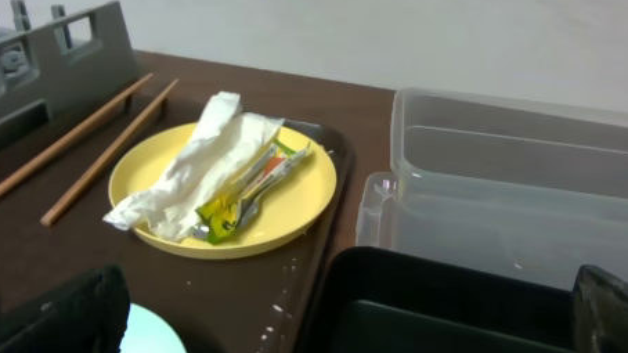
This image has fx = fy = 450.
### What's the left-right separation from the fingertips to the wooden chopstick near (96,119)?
Left 25.4 cm.

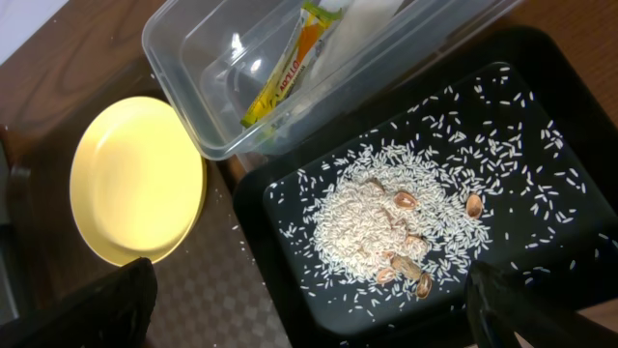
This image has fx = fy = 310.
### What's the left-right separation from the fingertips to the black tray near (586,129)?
Right 20.2 cm.

